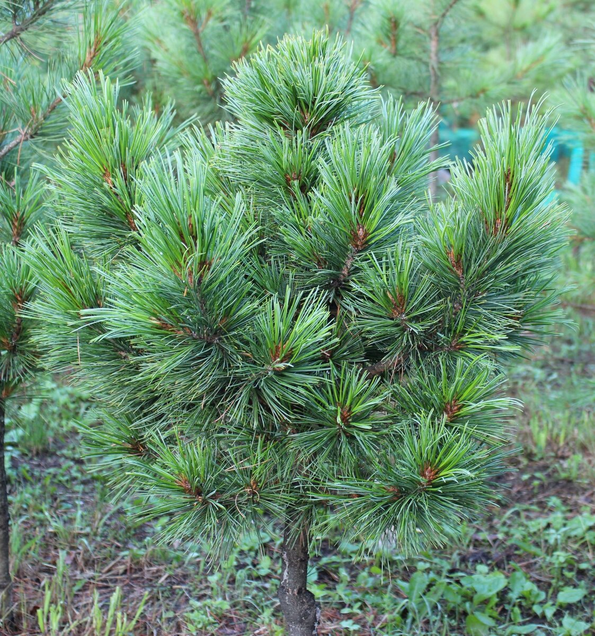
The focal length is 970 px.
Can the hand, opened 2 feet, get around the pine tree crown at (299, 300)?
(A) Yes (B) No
B

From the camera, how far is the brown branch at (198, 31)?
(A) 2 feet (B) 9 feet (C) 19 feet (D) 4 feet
B

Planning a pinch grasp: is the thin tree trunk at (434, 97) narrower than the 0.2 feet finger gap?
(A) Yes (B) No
A

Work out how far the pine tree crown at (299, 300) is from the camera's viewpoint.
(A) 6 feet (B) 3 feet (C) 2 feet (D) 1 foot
A

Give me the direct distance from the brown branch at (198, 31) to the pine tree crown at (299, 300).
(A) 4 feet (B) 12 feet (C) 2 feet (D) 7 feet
A

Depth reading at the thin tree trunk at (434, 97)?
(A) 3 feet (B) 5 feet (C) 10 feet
C

